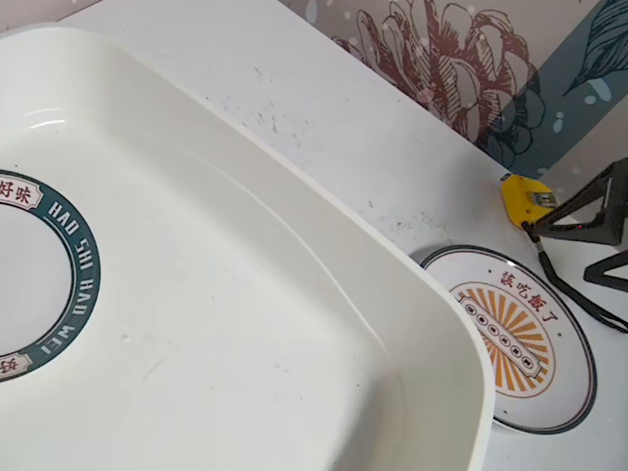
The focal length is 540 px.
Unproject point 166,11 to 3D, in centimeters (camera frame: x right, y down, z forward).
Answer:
(-18.2, -25.5, 67.0)

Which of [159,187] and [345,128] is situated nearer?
[159,187]

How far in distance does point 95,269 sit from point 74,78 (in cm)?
17.9

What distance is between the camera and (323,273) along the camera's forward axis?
48.6 cm

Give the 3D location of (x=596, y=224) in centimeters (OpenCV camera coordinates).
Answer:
(21.2, -0.4, 52.4)

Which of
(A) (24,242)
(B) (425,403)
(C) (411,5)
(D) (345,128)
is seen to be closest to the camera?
(A) (24,242)

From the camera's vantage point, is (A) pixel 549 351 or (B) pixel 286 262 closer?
(B) pixel 286 262

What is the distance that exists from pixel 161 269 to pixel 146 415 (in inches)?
4.93

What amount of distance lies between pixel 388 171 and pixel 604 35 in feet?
0.818

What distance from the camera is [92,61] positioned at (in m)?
0.467

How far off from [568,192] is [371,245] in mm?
436

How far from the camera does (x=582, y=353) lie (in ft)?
2.028

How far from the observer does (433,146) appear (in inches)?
28.33

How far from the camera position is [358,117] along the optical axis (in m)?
0.697

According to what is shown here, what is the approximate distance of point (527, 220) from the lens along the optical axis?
0.688 metres

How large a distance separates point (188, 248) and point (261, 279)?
7.1 centimetres

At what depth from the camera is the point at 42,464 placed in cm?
32.6

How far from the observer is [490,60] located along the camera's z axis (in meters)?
0.767

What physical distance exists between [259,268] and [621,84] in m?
0.457

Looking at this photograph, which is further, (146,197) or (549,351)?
(549,351)

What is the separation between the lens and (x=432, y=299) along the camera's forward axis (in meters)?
0.450

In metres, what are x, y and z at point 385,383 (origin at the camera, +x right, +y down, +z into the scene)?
(0.055, 0.117, 0.486)

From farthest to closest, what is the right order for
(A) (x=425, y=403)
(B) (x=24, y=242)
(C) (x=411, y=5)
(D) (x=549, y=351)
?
(C) (x=411, y=5), (D) (x=549, y=351), (A) (x=425, y=403), (B) (x=24, y=242)
